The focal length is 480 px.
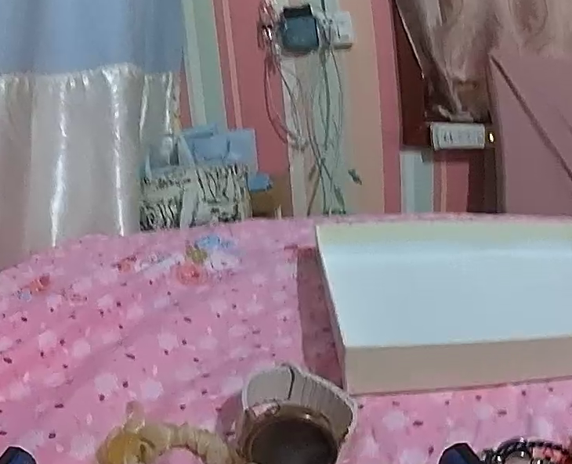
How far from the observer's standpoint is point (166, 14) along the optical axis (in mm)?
1122

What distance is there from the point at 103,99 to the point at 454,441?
24.70 inches

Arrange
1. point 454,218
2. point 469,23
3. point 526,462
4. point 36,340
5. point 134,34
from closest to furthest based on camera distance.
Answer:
point 526,462, point 36,340, point 454,218, point 134,34, point 469,23

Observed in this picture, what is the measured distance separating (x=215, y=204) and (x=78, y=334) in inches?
20.15

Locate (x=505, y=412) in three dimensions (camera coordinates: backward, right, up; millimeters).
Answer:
(-237, 125, -95)

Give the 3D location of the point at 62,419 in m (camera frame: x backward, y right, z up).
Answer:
(-0.238, -0.126, -0.103)

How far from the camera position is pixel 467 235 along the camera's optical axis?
18.38 inches

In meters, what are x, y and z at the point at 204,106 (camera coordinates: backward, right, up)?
(-1.244, -0.208, 0.339)

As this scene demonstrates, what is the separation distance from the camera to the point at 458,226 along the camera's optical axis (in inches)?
18.42

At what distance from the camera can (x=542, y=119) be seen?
3.485 feet

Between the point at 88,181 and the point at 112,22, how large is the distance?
26.4 centimetres

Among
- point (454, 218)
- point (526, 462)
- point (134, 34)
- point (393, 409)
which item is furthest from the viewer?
point (134, 34)

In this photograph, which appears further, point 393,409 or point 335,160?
point 335,160

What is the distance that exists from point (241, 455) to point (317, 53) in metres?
1.085

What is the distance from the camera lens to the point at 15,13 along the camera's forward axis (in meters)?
0.529

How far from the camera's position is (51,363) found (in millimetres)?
299

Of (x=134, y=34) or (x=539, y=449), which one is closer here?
(x=539, y=449)

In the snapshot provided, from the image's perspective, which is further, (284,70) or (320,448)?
(284,70)

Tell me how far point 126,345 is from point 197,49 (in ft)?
3.567

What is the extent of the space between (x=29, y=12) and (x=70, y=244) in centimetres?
34.2

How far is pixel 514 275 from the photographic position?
41.4cm

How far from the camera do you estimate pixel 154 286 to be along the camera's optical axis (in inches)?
16.49

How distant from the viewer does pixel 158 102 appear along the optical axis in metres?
1.113
